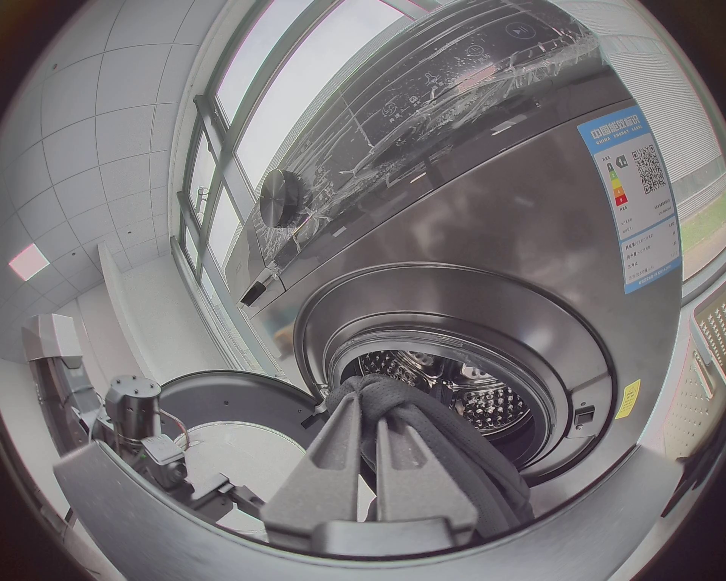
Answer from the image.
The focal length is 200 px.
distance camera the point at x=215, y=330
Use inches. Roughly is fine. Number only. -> 112
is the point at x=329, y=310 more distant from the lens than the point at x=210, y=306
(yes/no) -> no
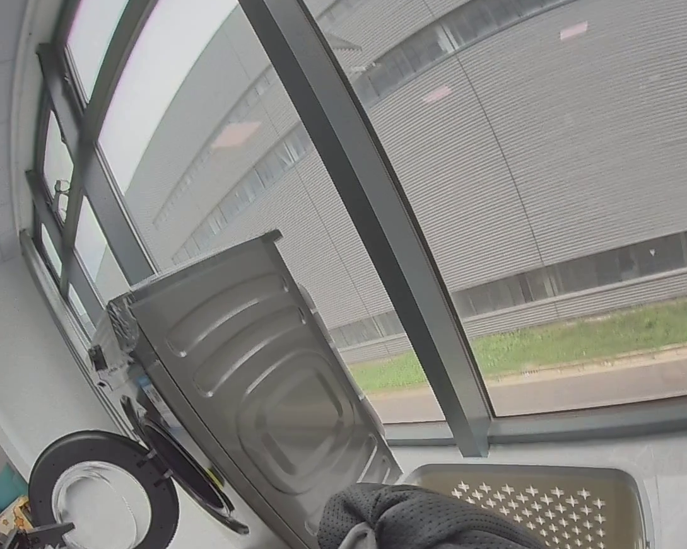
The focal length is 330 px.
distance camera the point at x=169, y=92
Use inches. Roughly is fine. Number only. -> 48
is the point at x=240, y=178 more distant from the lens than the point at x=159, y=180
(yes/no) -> no
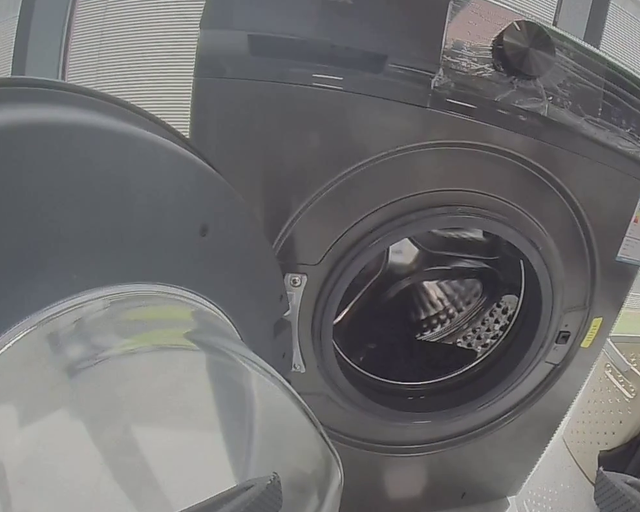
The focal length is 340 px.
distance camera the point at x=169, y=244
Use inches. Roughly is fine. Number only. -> 7
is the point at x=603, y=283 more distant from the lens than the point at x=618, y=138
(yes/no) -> yes
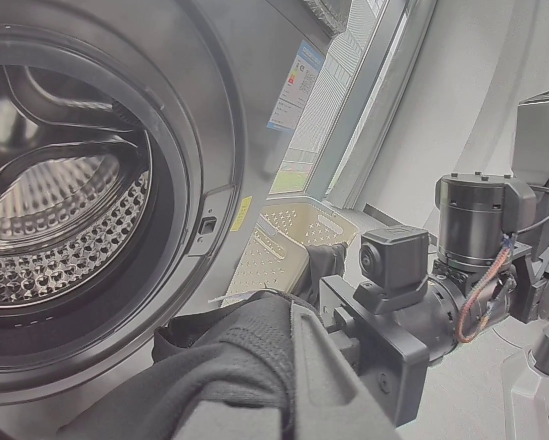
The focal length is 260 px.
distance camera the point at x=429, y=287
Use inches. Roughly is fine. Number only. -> 6
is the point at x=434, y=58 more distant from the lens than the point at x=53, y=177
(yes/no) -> yes
